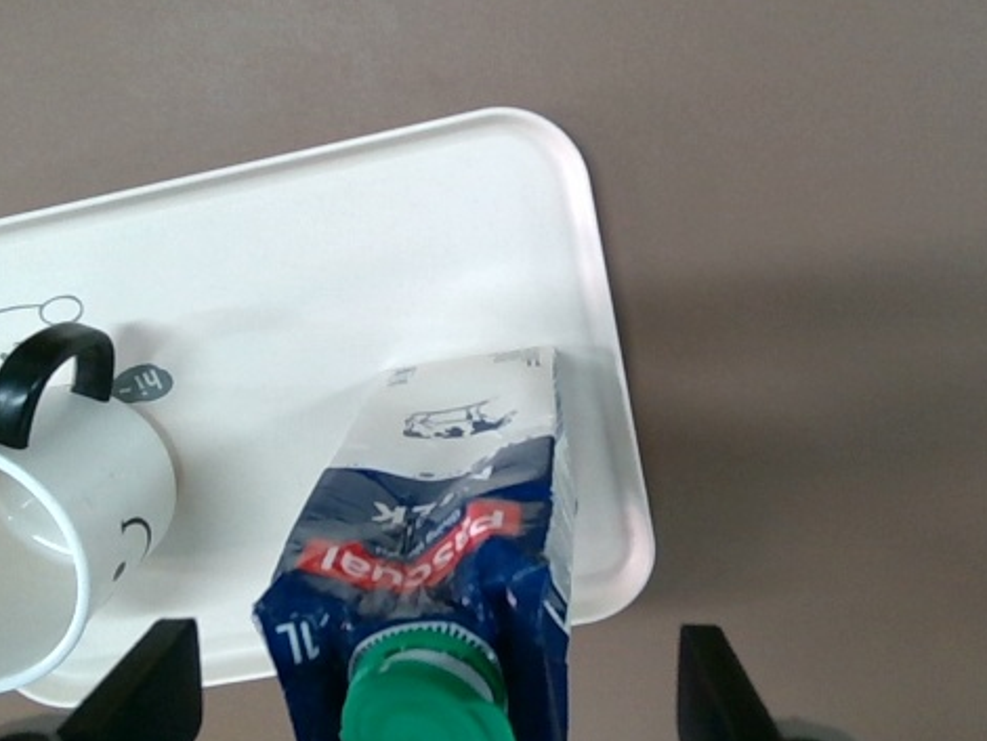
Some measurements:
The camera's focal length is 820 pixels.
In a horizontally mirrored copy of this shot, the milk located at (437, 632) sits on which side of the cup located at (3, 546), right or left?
left

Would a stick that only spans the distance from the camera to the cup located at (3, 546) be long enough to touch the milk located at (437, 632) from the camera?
yes

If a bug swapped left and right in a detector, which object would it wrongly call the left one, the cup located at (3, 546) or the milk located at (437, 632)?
the milk

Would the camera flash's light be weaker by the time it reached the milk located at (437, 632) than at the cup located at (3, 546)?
no

